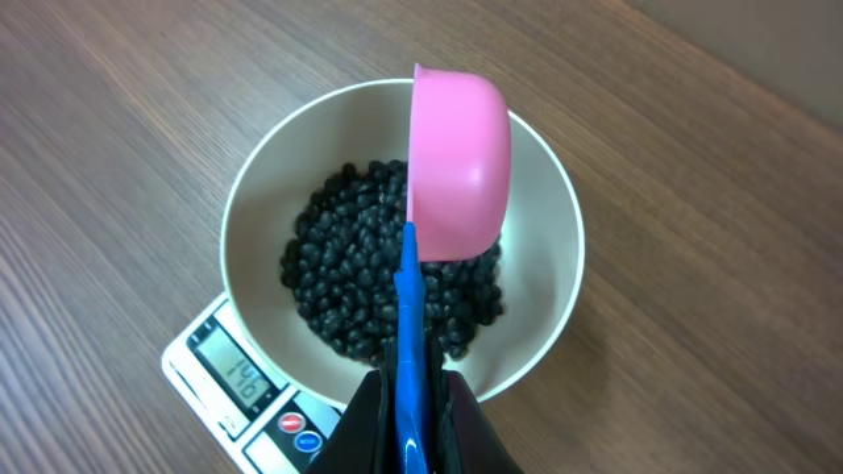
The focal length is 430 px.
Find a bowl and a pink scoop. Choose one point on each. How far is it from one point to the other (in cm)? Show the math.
Bowl: at (349, 127), depth: about 24.1 cm
Pink scoop: at (461, 146), depth: about 13.7 cm
Difference across the image: about 6.2 cm
Depth difference = 24.1 - 13.7 = 10.4 cm
Total distance = sqrt(difference across the image^2 + depth difference^2) = sqrt(6.2^2 + 10.4^2) = 12.1 cm
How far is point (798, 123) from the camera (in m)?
0.340
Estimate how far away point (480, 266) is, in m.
0.244
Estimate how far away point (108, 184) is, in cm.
32.1
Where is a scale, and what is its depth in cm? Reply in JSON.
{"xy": [270, 423], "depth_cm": 24.6}
